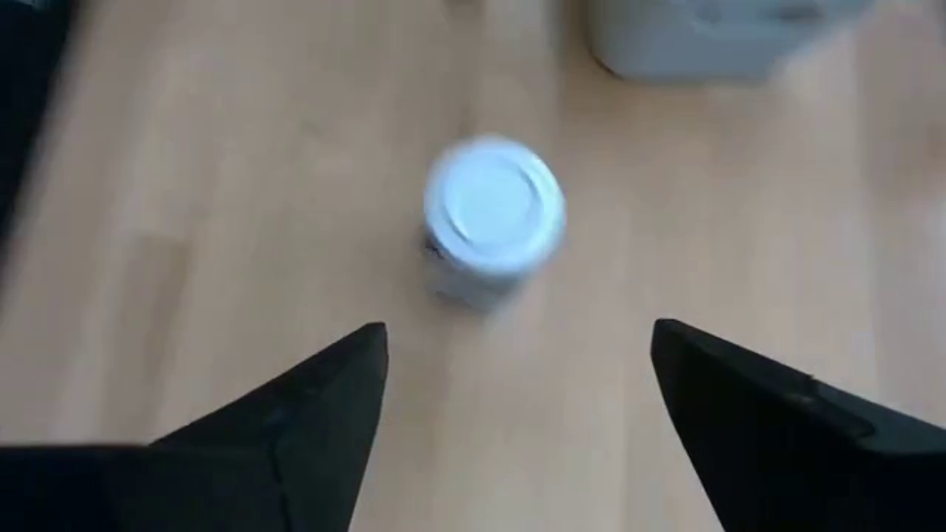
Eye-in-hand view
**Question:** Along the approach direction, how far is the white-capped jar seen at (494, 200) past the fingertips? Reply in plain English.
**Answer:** The axial distance from the jaws to the white-capped jar seen at (494, 200) is 5.7 cm.

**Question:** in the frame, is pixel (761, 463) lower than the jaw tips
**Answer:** Yes.

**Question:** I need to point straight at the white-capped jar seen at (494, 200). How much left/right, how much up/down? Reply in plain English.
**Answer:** The lateral and vertical move bringing the gripper in line with the white-capped jar seen at (494, 200) is 0.4 cm left and 2.1 cm up.

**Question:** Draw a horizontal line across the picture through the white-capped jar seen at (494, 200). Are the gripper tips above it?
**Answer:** No.

